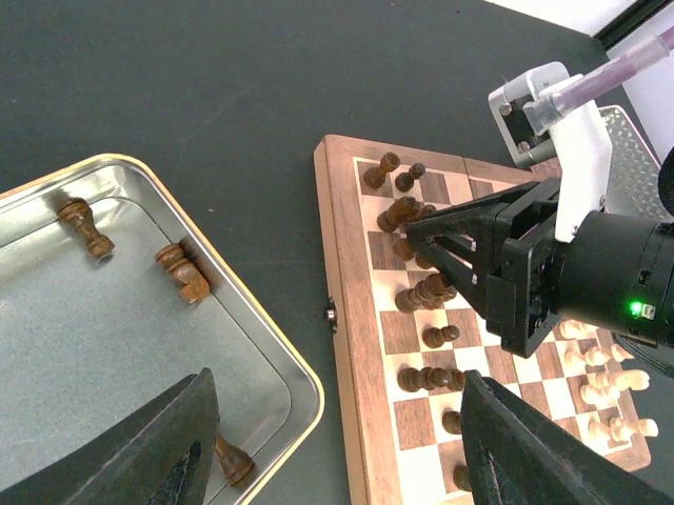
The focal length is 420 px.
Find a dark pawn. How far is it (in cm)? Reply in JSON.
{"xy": [405, 179], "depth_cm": 33.1}
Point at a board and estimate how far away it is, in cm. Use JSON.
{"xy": [403, 458], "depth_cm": 26.2}
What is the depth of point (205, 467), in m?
0.089
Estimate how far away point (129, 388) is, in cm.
23.0
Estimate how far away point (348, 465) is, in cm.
26.7
